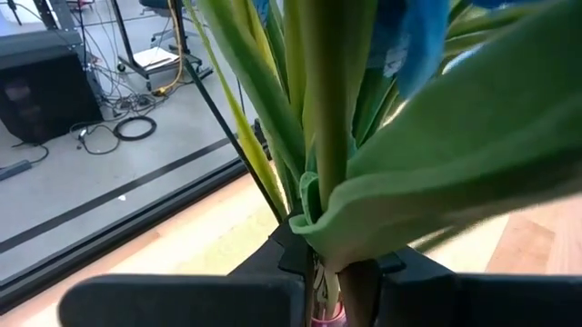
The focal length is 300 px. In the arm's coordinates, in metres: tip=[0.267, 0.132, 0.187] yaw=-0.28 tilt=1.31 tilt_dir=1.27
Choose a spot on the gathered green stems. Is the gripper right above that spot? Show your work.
Gathered green stems: at (328, 209)
Spot straight below the gripper: below the image
Error right in the image ≈ -0.003 m
Error up in the image ≈ -0.026 m, ignoring height (the point only appears above the landing spot because of the viewpoint)
Image right, in the arm's axes = (cos(yaw), sin(yaw)) = (cos(-0.28), sin(-0.28)) = (0.961, -0.276)
Image up, in the arm's axes = (-sin(yaw), cos(yaw)) = (0.276, 0.961)
Move = error right × image right + error up × image up = -0.003 × (0.961, -0.276) + (-0.026) × (0.276, 0.961) = (-0.010, -0.024) m
New position = tip + move = (0.267, 0.132) + (-0.010, -0.024) = (0.257, 0.108) m
Length of the move = √((-0.010)² + (-0.024)²) = 0.026 m
Lined up (within 0.02 m)? 0.026 ≥ 0.02, so no
